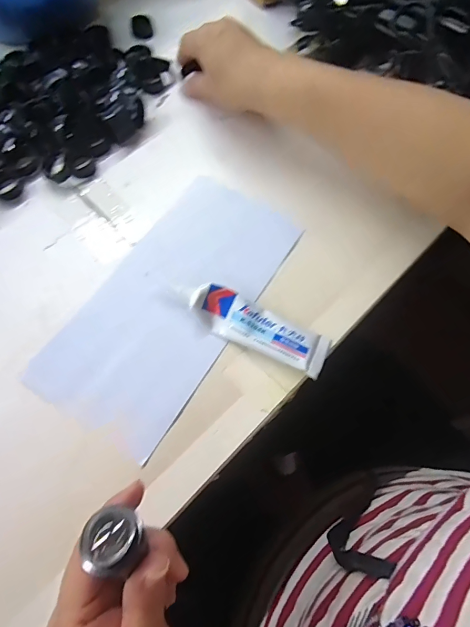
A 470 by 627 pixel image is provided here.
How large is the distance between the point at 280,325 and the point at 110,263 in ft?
0.512

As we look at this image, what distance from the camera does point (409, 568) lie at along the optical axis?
23.1 centimetres

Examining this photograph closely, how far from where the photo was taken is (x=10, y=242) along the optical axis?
32.9cm

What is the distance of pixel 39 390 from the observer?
0.913 ft

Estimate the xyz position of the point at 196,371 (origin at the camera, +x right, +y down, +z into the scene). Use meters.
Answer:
(-0.030, 0.044, 0.290)

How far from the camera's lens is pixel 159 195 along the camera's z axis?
35.8cm

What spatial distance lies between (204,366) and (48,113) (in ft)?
0.930

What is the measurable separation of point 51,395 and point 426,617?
274 mm

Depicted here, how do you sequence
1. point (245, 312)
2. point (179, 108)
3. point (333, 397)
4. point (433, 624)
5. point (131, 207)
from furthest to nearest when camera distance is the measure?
1. point (333, 397)
2. point (179, 108)
3. point (131, 207)
4. point (245, 312)
5. point (433, 624)

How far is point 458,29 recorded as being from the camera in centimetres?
35.5

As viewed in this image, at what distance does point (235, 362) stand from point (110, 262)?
140 mm

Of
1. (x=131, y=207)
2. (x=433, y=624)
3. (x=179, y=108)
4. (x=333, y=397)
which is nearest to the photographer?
(x=433, y=624)

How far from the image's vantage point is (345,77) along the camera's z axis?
0.287m

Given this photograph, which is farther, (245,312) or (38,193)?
(38,193)

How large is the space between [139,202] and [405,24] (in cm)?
32.4

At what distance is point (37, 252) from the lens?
0.325m

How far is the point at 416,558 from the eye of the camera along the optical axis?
0.769 feet

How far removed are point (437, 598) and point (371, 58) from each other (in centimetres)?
49.3

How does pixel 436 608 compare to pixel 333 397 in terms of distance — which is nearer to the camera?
pixel 436 608

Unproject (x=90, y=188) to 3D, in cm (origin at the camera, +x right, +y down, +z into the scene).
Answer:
(-13.6, -11.8, 35.6)

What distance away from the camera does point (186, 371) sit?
29.0 cm

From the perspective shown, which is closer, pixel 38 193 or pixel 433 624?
pixel 433 624

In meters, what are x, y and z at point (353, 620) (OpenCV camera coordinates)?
(0.080, 0.207, 0.254)
